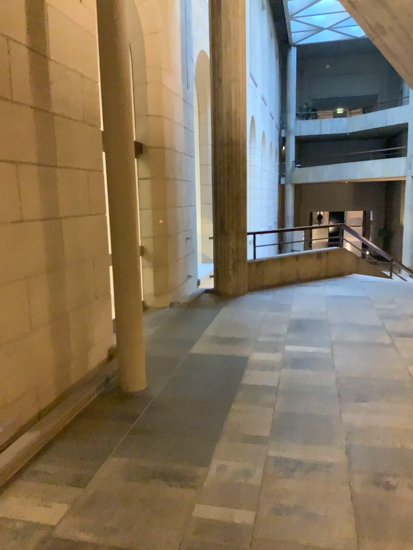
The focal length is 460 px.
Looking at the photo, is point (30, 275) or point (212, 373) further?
point (212, 373)

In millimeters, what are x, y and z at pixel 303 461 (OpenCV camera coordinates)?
(550, 1087, 2584)

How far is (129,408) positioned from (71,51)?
282 cm

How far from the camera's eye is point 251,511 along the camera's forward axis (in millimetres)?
2193

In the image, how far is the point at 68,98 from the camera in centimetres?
369

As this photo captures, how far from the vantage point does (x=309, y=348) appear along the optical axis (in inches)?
175

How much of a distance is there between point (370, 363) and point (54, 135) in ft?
10.6

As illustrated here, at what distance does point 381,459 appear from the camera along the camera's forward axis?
102 inches

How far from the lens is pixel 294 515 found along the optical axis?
7.09 ft

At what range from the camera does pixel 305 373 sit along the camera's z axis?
3838mm

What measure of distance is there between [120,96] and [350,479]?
112 inches

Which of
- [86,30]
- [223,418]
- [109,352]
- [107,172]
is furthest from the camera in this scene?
[109,352]

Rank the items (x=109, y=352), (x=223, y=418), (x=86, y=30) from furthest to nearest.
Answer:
(x=109, y=352) > (x=86, y=30) > (x=223, y=418)

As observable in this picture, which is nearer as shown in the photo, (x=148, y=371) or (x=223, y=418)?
(x=223, y=418)

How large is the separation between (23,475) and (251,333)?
290 centimetres

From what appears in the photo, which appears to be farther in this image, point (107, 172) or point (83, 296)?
point (83, 296)

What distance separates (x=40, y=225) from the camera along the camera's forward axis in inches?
127

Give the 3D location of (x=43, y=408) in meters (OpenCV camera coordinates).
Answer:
(-1.17, 1.00, 3.31)

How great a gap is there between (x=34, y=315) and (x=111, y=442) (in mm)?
1036

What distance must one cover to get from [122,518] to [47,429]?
3.10 ft

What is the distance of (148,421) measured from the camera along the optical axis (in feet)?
10.2

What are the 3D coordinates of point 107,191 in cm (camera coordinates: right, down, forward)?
(-73, -58, 342)

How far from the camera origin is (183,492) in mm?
2340
